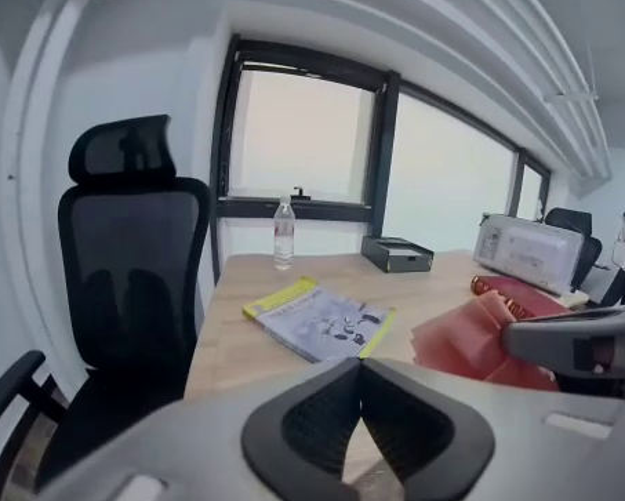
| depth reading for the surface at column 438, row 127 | 1.21 m |
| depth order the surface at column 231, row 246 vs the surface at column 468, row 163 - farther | the surface at column 468, row 163 |
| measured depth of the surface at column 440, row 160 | 1.28 m |
